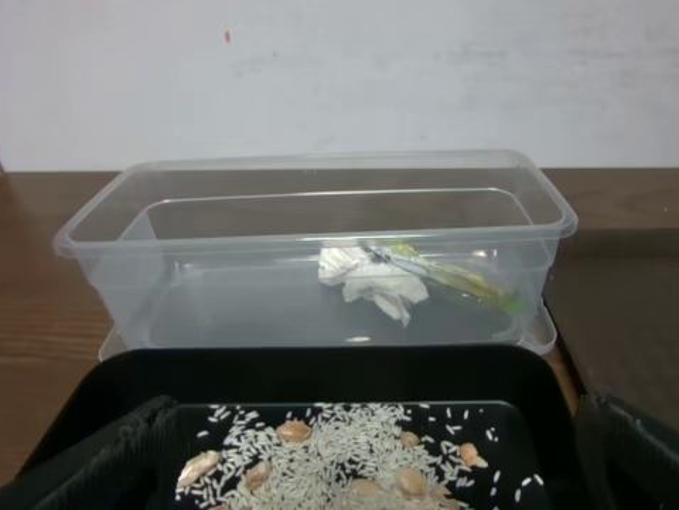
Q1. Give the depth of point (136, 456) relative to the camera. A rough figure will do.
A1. 0.08 m

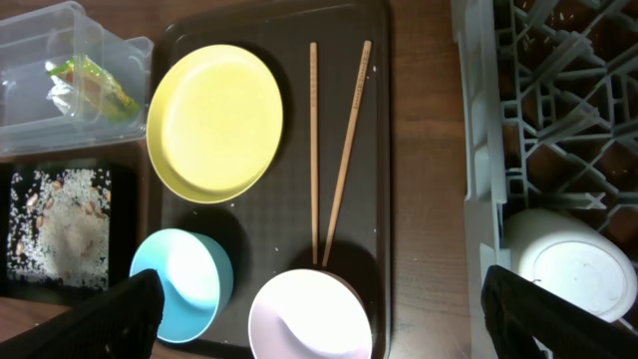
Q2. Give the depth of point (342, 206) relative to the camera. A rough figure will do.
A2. 0.34 m

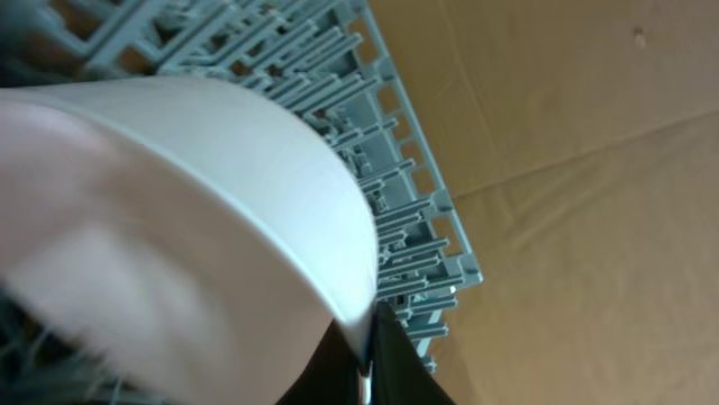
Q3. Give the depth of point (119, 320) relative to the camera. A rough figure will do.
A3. 0.14 m

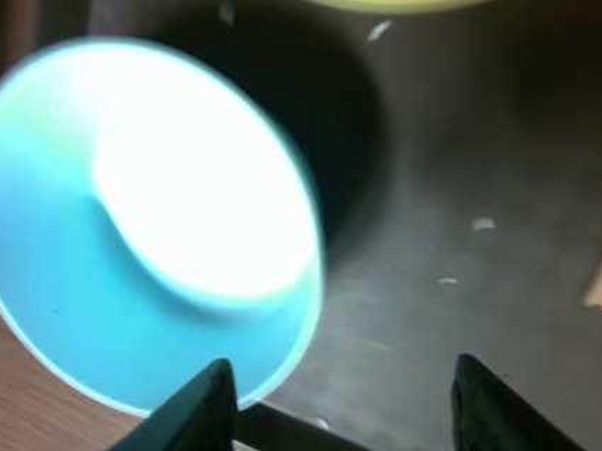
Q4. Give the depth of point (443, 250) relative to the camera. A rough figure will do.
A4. 0.16 m

